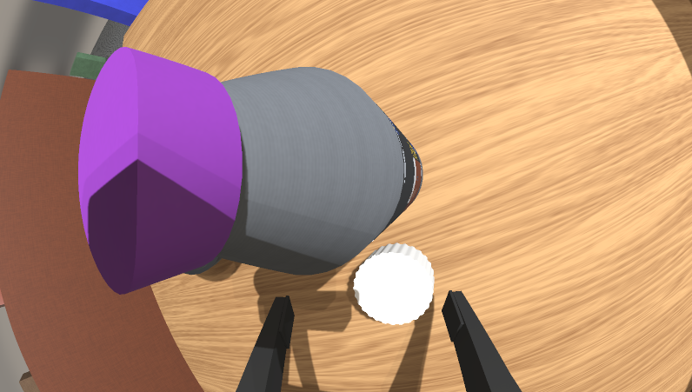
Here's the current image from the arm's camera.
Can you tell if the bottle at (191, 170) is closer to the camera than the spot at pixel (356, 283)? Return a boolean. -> true
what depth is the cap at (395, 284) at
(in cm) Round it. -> 14 centimetres
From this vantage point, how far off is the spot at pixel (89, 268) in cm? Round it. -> 29 centimetres
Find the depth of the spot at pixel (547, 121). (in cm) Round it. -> 12 centimetres
